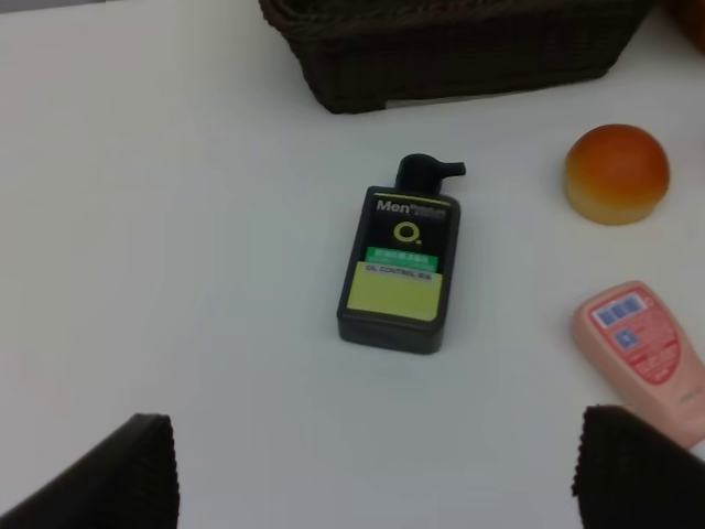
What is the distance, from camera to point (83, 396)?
1.327ft

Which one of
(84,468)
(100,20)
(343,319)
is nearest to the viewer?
(84,468)

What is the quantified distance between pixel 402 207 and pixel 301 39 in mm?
130

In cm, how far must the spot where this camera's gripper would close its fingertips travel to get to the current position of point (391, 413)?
27.8

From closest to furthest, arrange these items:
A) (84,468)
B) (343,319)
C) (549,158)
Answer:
(84,468), (343,319), (549,158)

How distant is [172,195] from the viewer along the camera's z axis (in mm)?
487

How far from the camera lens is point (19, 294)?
17.43 inches

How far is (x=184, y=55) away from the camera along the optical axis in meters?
0.570

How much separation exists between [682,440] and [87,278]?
375 millimetres

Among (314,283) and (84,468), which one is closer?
(84,468)

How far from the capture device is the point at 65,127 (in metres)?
0.525

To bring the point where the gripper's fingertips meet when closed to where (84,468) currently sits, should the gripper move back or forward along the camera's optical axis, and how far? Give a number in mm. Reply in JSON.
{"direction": "back", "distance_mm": 26}

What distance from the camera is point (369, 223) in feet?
1.391

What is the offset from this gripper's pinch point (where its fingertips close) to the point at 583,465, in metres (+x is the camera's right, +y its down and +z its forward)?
(0.037, 0.005, -0.003)

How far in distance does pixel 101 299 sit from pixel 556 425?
296mm

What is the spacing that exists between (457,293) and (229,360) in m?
0.152

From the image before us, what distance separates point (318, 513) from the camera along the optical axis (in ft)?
1.202

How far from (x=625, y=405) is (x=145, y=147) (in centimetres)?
38.1

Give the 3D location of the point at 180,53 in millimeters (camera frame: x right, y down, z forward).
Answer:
(-151, -181, 571)

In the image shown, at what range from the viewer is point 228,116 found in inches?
20.89

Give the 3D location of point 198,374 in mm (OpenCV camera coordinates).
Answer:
(-98, 65, 411)

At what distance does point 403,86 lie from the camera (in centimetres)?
50.3

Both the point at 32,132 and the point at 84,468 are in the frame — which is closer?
the point at 84,468

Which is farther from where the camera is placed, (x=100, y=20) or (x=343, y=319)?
(x=100, y=20)

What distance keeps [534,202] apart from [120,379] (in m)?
0.300

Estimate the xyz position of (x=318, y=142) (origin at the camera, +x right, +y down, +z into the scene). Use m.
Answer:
(-0.030, -0.096, 0.513)

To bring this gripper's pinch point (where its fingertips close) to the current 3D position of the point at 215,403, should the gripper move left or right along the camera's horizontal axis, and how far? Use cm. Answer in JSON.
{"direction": "left", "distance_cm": 8.9}
